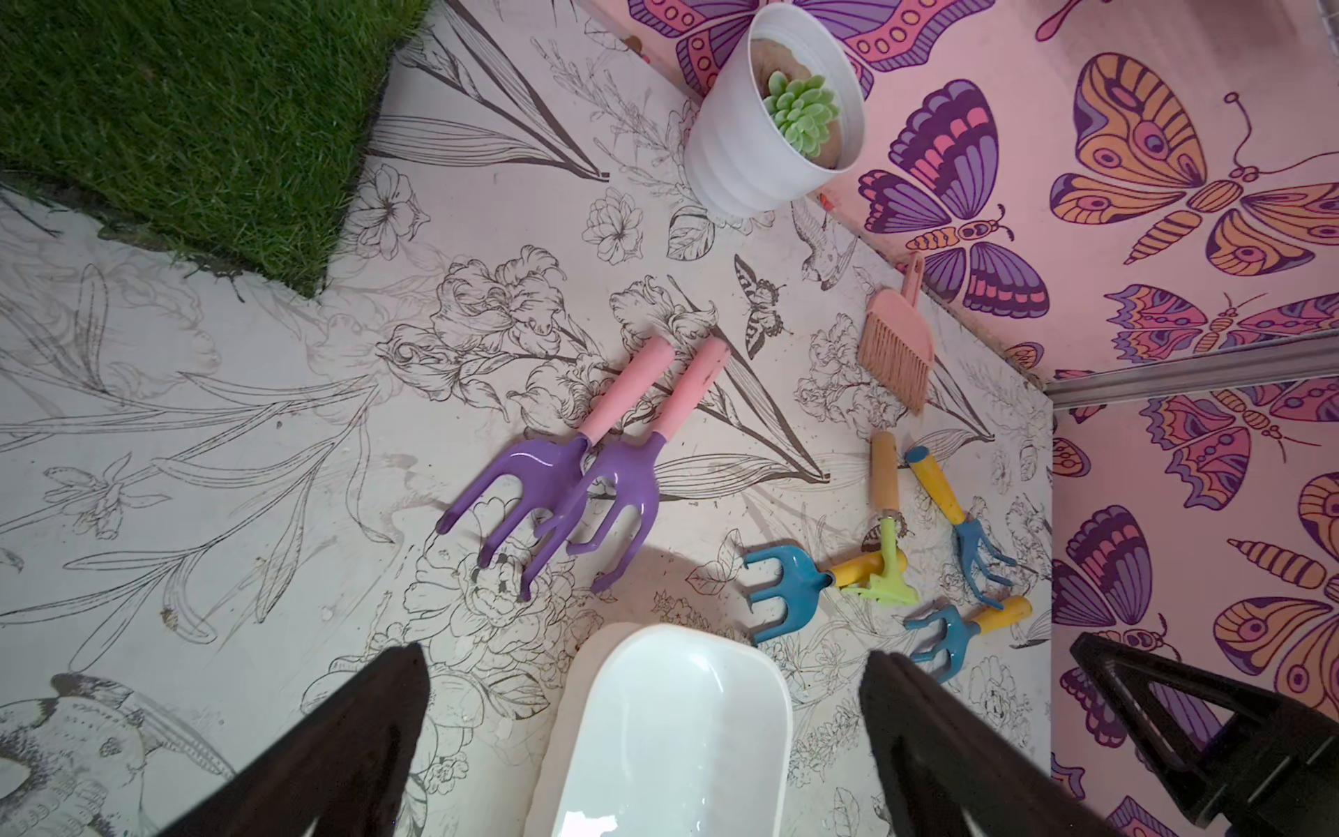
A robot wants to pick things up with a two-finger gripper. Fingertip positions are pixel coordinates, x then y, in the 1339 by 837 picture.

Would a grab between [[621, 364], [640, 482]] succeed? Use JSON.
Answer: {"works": false, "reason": "finger_hits_object"}

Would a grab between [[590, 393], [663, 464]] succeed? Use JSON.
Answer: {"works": true}

